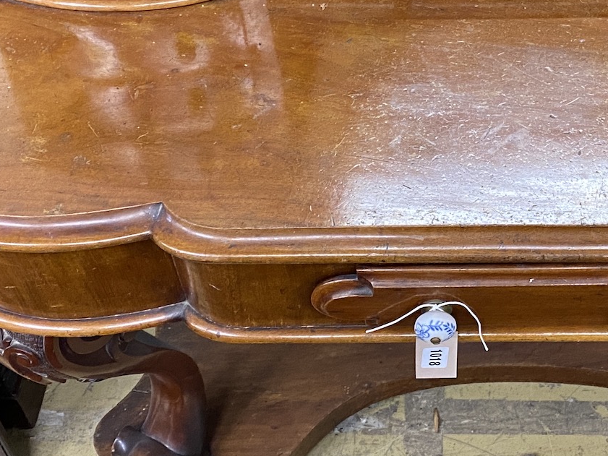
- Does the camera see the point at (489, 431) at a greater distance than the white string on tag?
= yep
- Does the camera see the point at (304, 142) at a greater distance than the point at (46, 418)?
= nope
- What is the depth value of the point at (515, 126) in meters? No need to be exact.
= 1.4
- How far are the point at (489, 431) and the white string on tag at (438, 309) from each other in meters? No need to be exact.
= 0.7
